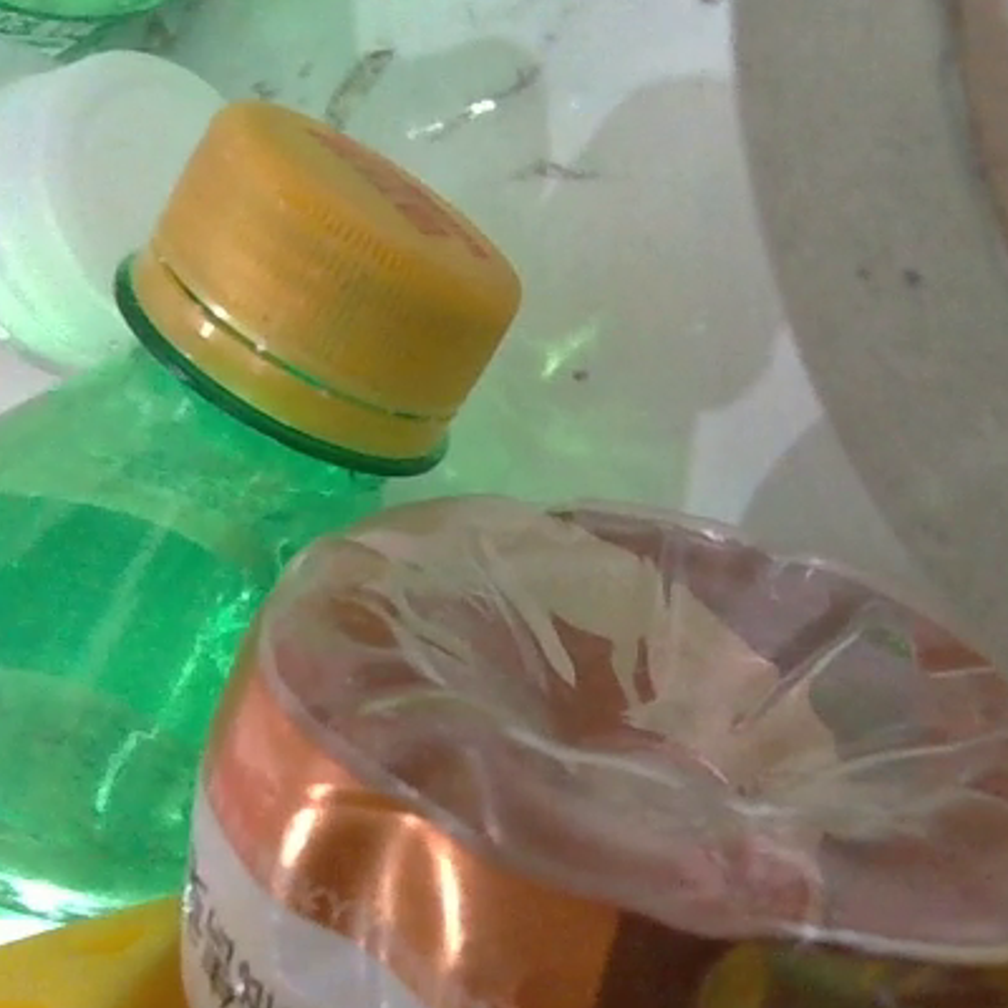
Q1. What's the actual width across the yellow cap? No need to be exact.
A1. Roughly 3 centimetres.

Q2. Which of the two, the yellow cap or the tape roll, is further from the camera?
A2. The yellow cap.

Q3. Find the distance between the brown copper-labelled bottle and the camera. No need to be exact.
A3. Roughly 6 centimetres.

